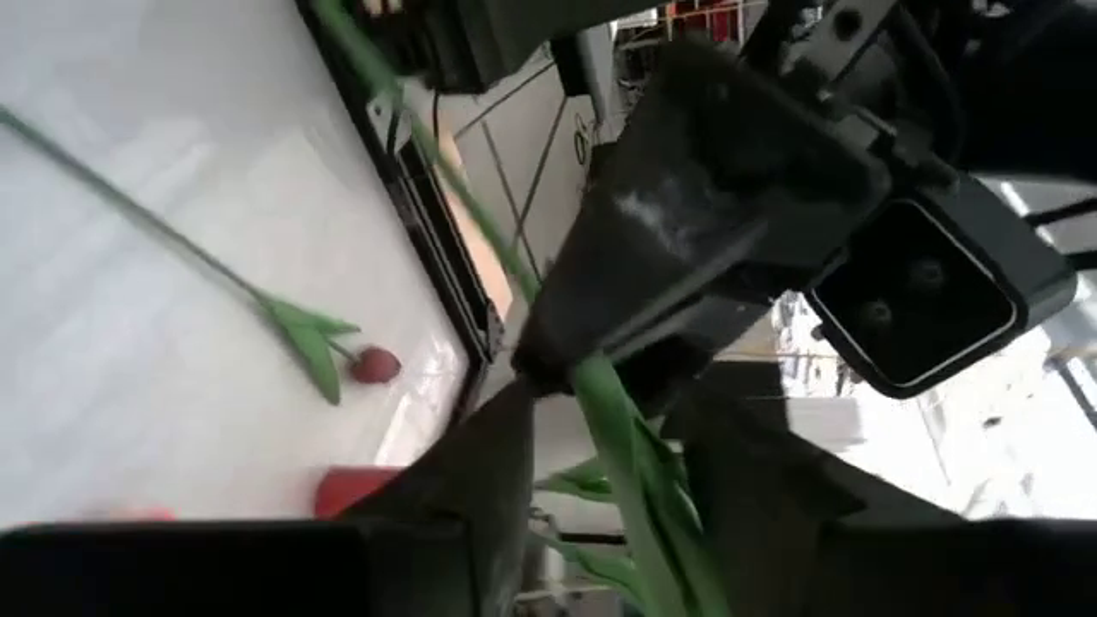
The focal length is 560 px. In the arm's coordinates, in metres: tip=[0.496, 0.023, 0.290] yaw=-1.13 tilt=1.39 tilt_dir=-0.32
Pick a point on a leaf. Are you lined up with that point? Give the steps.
Leaf: at (607, 568)
Where the gripper would land, going straight down: (607, 407)
Error right in the picture: about 0.308 m
Error up in the picture: about -0.029 m
Picture right, in the arm's axes = (cos(yaw), sin(yaw)) = (cos(-1.13), sin(-1.13)) = (0.427, -0.904)
Picture up, in the arm's axes = (-sin(yaw), cos(yaw)) = (0.904, 0.427)
Move = error right * picture right + error up * picture up = 0.308 * (0.427, -0.904) + (-0.029) * (0.904, 0.427) = (0.105, -0.291) m
Target = tip + move = (0.496, 0.023) + (0.105, -0.291) = (0.601, -0.268) m
Distance to move = sqrt(0.105^2 + (-0.291)^2) = 0.309 m
Lined up (within 0.02 m)? 0.309 >= 0.02, so no
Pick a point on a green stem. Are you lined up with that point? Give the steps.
Green stem: at (59, 155)
Where the gripper would land, going straight down: (607, 407)
Error right in the picture: about 0.038 m, ignoring height (the point only appears left of the landing spot because of the viewpoint)
Error up in the picture: about 0.156 m
Picture right, in the arm's axes = (cos(yaw), sin(yaw)) = (cos(-1.13), sin(-1.13)) = (0.427, -0.904)
Picture up, in the arm's axes = (-sin(yaw), cos(yaw)) = (0.904, 0.427)
Move = error right * picture right + error up * picture up = 0.038 * (0.427, -0.904) + 0.156 * (0.904, 0.427) = (0.157, 0.032) m
Target = tip + move = (0.496, 0.023) + (0.157, 0.032) = (0.653, 0.055) m
Distance to move = sqrt(0.157^2 + 0.032^2) = 0.160 m
Lined up (within 0.02 m)? 0.160 >= 0.02, so no
